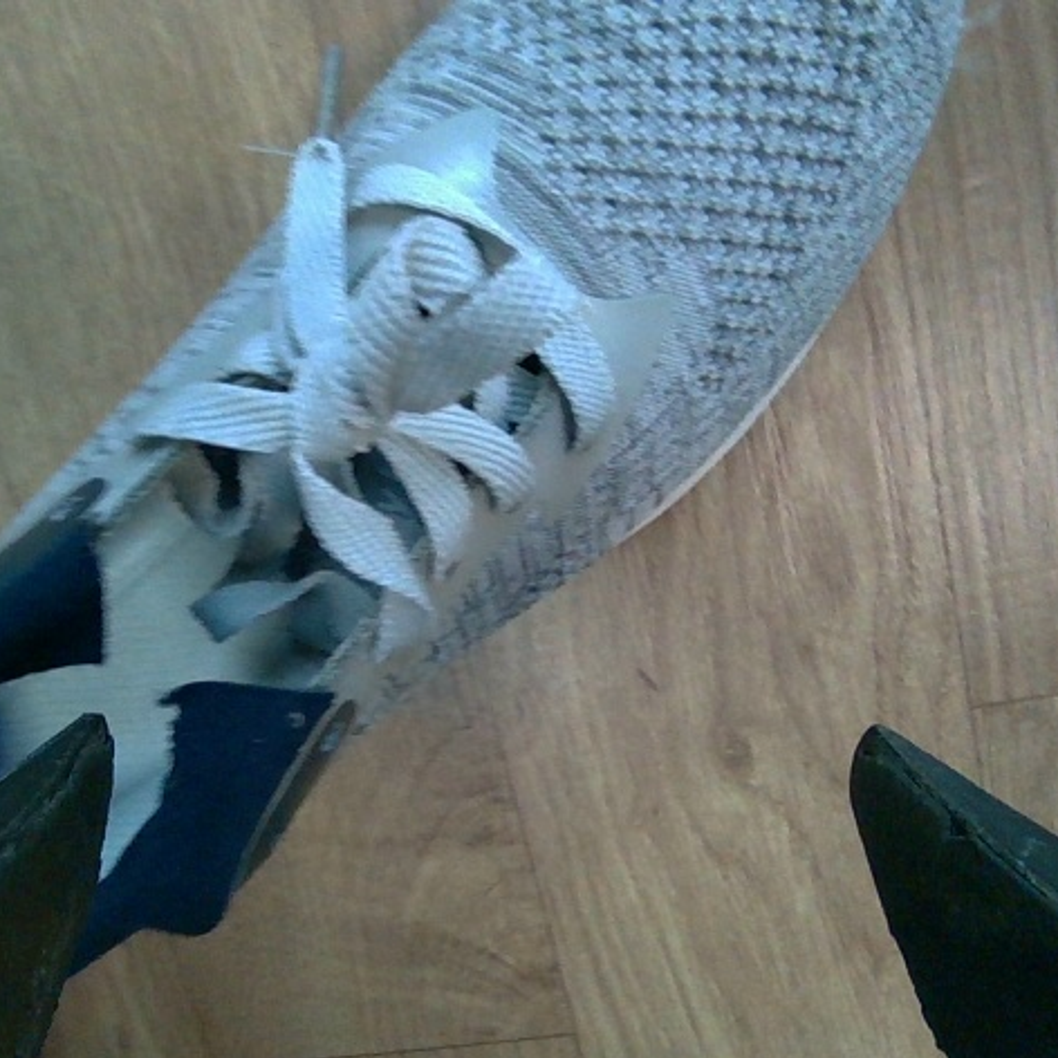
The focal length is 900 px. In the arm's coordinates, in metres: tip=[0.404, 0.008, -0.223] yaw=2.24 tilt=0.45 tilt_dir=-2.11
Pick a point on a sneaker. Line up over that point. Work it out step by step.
Sneaker: pixel (635, 202)
Spot straight below the gripper: (522, 597)
Error right in the image ≈ 0.017 m
Error up in the image ≈ 0.070 m
Image right, in the arm's axes = (cos(yaw), sin(yaw)) = (cos(2.24), sin(2.24)) = (-0.620, 0.784)
Image up, in the arm's axes = (-sin(yaw), cos(yaw)) = (-0.784, -0.620)
Move = error right × image right + error up × image up = 0.017 × (-0.620, 0.784) + 0.070 × (-0.784, -0.620) = (-0.065, -0.030) m
Goal = tip + move = (0.404, 0.008) + (-0.065, -0.030) = (0.339, -0.022) m
Length of the move = √((-0.065)² + (-0.030)²) = 0.072 m
Already lined up (within 0.02 m)? 0.072 ≥ 0.02, so no
